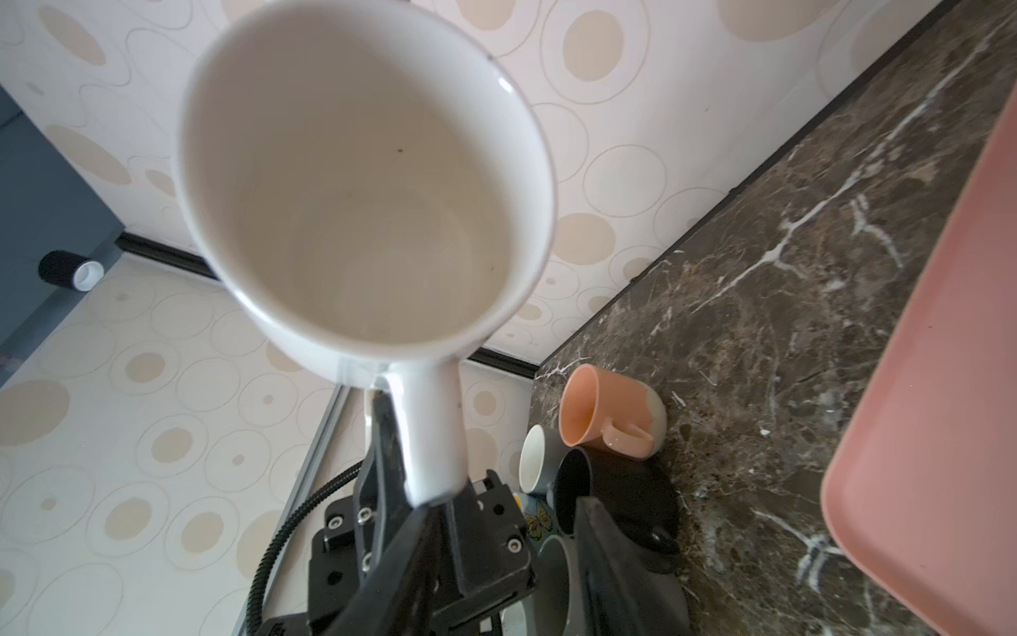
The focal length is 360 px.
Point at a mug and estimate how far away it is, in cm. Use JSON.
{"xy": [612, 414], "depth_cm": 36.3}
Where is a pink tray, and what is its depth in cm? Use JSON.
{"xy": [919, 484], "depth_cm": 19.1}
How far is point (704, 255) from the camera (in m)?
0.413
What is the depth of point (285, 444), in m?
0.708
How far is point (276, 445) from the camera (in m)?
0.704
